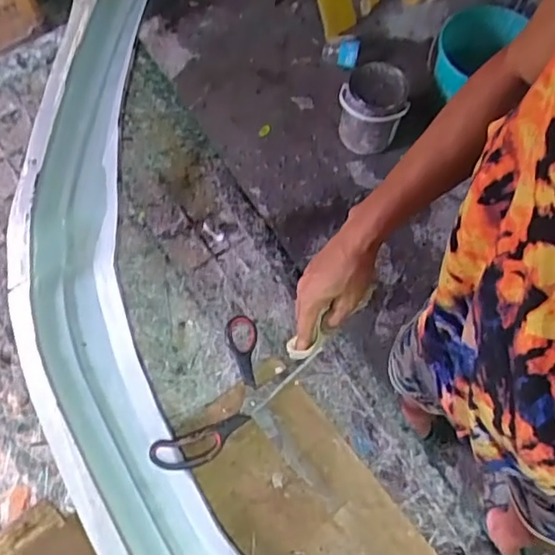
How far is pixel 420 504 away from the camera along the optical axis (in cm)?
69.1

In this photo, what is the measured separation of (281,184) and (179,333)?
3.447 feet

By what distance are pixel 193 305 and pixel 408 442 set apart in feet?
1.031

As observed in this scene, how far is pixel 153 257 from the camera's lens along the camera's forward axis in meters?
0.774

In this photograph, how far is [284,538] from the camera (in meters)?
0.665

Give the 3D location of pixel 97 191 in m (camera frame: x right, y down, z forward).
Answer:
(-0.232, -0.111, 0.761)

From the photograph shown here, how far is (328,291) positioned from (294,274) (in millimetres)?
173

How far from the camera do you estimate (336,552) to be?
663 millimetres

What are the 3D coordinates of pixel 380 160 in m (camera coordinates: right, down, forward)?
(0.304, -0.345, 1.739)

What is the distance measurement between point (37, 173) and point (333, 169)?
3.648 feet

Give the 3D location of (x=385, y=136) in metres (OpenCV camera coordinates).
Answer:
(0.312, -0.409, 1.707)

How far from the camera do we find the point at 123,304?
741mm

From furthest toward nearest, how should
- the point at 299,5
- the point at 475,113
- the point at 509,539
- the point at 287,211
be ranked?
the point at 299,5 > the point at 287,211 > the point at 509,539 > the point at 475,113

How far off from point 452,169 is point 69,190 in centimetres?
47.0

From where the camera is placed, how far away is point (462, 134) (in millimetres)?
543

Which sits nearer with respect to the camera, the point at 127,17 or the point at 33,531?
the point at 33,531

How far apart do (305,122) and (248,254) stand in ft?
3.782

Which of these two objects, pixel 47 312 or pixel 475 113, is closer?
pixel 475 113

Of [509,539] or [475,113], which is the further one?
[509,539]

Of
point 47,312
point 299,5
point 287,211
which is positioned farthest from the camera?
point 299,5

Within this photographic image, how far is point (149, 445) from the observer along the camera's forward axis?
2.226 feet

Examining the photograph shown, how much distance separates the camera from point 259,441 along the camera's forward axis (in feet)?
2.262

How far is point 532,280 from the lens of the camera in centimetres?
38.1
